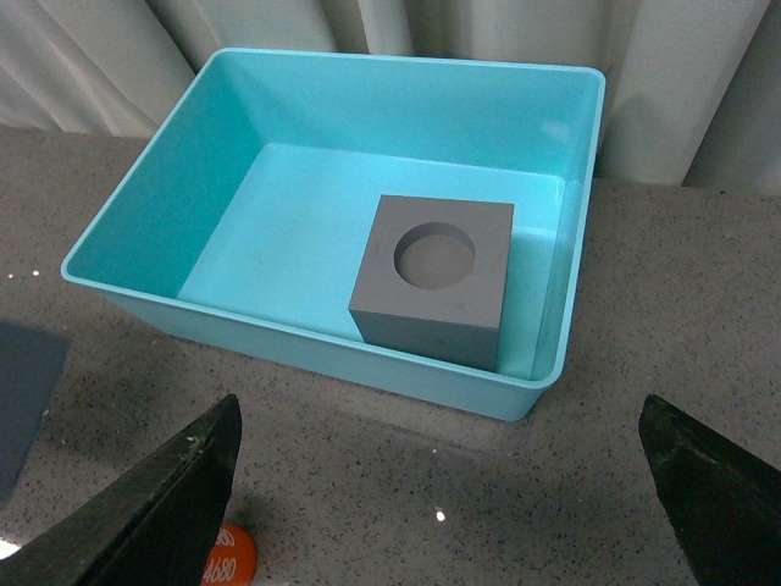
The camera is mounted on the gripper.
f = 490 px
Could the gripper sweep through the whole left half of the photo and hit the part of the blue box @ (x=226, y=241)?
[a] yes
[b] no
a
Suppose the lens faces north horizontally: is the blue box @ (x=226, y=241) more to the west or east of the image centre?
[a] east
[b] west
b
